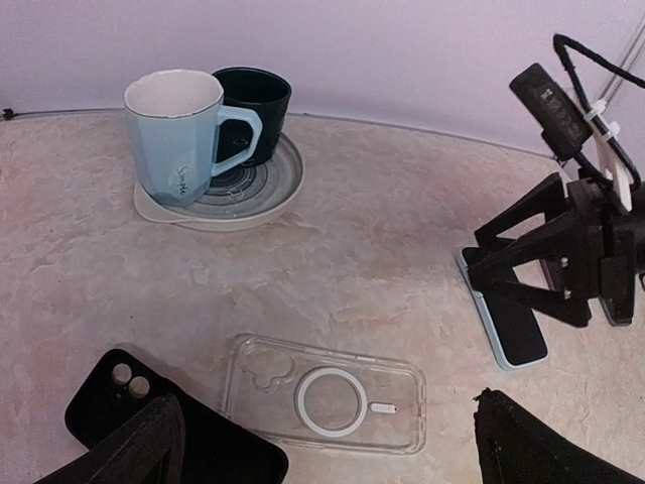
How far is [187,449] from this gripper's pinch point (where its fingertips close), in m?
0.164

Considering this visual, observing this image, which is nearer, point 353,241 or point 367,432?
point 367,432

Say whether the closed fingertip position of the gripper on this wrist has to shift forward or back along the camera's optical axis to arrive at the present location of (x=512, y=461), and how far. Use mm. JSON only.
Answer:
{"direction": "back", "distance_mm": 23}

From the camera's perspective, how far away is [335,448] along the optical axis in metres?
0.231

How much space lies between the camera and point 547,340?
0.347 meters

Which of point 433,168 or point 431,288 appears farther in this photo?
point 433,168

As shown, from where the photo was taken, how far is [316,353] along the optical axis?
277mm

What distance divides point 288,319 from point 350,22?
397 mm

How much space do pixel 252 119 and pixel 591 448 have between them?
47.4cm

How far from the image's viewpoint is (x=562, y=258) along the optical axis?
161 mm

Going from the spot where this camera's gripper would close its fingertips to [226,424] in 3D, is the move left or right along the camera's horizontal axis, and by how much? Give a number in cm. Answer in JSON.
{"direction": "left", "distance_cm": 6.8}

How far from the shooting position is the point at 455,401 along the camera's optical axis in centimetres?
27.5

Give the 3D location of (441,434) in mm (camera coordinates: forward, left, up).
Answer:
(254, -98, -158)

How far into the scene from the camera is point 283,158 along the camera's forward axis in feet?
1.329

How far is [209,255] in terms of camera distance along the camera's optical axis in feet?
1.019

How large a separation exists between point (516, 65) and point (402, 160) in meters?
0.308

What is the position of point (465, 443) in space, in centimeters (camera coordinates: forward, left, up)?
(25.2, -12.0, -16.9)

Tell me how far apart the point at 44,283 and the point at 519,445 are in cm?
34.0

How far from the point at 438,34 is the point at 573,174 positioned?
1.749ft

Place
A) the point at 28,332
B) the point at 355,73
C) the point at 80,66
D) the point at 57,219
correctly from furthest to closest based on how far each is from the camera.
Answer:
1. the point at 355,73
2. the point at 80,66
3. the point at 57,219
4. the point at 28,332

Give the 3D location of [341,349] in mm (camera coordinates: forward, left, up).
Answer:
(285, -14, -88)

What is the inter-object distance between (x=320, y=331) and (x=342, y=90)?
38.1 centimetres

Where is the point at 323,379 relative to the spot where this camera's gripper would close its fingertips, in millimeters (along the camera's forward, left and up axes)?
(170, 2, -56)

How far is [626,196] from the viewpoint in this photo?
0.463 ft

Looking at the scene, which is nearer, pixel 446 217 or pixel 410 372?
pixel 410 372

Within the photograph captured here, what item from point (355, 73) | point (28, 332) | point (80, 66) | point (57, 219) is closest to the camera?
point (28, 332)

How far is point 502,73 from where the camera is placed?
530 mm
